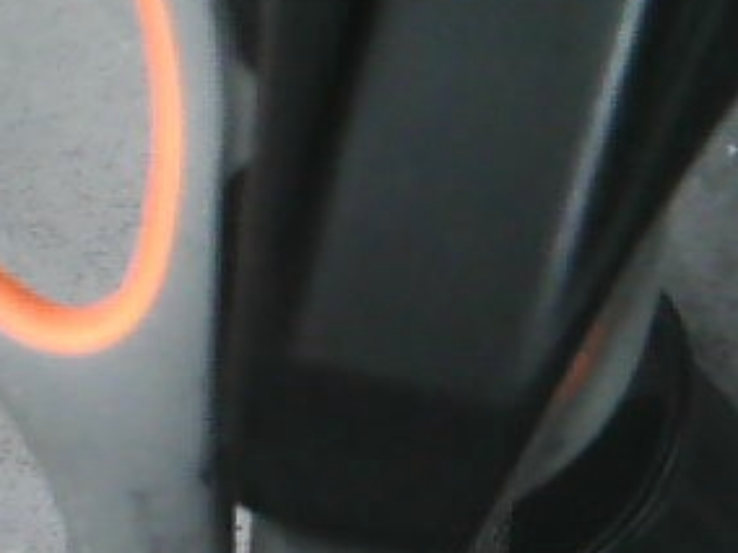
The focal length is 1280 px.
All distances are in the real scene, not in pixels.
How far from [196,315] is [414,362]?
0.060ft

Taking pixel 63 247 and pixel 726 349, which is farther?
pixel 63 247

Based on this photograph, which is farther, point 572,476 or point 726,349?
point 726,349

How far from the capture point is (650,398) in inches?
10.50

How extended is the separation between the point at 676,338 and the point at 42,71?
0.42 meters

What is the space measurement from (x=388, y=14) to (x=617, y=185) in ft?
0.06

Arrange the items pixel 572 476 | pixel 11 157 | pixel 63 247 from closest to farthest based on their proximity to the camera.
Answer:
pixel 572 476, pixel 63 247, pixel 11 157

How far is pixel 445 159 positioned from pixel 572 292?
12mm

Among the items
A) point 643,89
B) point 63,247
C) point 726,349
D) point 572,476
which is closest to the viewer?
point 643,89

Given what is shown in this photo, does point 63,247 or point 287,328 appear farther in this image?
point 63,247

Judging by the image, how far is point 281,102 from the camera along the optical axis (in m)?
0.08

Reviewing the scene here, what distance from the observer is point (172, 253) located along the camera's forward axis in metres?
0.09

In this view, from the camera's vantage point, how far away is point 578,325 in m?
0.08

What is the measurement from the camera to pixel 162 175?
9.1cm

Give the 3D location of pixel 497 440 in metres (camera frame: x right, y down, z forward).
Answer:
(0.008, 0.011, 0.085)

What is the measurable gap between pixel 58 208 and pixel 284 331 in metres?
0.50

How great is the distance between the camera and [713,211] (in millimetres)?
387

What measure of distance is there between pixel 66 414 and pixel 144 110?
0.48 metres

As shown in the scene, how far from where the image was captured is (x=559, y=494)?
0.27m

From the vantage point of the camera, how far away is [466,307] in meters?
0.08

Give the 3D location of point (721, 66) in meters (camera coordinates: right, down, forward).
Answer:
(0.020, -0.012, 0.078)

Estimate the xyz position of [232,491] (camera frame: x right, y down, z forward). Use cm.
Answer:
(-1.0, 1.6, 9.2)

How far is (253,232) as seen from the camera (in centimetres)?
8.3
